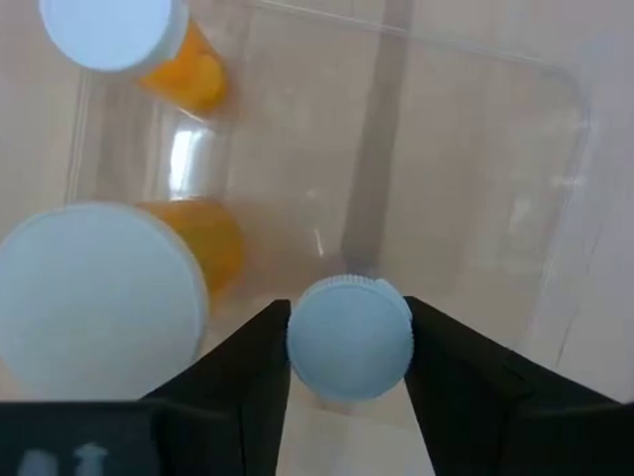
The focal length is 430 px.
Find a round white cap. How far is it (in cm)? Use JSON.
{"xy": [118, 35], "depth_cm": 8.0}
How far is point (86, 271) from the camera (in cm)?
7.4
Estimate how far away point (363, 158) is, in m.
0.149
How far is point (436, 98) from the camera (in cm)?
14.6
